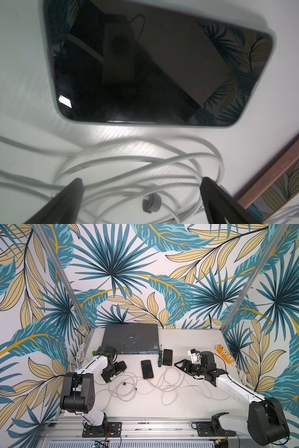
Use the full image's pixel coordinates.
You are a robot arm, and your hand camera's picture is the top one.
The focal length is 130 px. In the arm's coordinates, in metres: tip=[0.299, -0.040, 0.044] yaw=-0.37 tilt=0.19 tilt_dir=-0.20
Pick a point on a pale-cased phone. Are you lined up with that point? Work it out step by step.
Pale-cased phone: at (156, 63)
Where the gripper would land: (136, 156)
Gap right in the image ≈ 0.015 m
Gap up in the image ≈ 0.077 m
Image right, in the arm's axes = (cos(yaw), sin(yaw)) = (cos(-0.37), sin(-0.37)) = (0.932, -0.362)
Image up, in the arm's axes = (-sin(yaw), cos(yaw)) = (0.362, 0.932)
Move = gap right × image right + gap up × image up = 0.015 × (0.932, -0.362) + 0.077 × (0.362, 0.932) = (0.042, 0.066) m
Goal = tip + move = (0.299, -0.040) + (0.042, 0.066) = (0.341, 0.026) m
Distance to move = √(0.042² + 0.066²) = 0.078 m
Lined up (within 0.02 m)? 0.078 ≥ 0.02, so no
